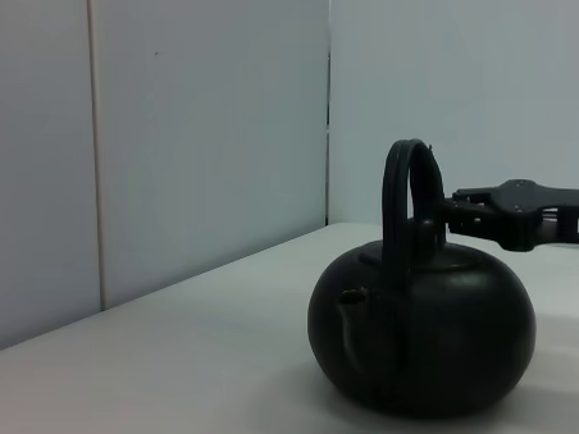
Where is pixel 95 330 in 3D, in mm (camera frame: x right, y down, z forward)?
(-148, 87, 594)

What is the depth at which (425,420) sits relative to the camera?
1.464 feet

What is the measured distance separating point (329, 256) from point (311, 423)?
382mm

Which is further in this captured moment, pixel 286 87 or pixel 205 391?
pixel 286 87

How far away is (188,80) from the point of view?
70.7 centimetres

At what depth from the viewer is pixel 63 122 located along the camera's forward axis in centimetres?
58.5

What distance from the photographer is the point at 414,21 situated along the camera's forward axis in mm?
888

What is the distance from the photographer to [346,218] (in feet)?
3.193

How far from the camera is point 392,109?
3.016ft

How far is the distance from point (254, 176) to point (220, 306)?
206mm

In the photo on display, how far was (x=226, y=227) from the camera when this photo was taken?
2.580 feet

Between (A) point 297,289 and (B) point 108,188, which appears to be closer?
(B) point 108,188

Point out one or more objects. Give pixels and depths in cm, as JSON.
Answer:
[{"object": "grey panelled wall", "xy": [127, 88], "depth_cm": 64.0}, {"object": "teapot", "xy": [420, 325], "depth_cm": 41.3}]

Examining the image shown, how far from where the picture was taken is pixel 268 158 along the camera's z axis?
84.1 cm

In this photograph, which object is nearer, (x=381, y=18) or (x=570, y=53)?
(x=570, y=53)

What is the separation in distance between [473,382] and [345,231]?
1.702 ft

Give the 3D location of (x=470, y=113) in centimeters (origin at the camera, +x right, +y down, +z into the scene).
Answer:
(20.3, -11.7, 88.1)

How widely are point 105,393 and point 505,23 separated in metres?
0.592
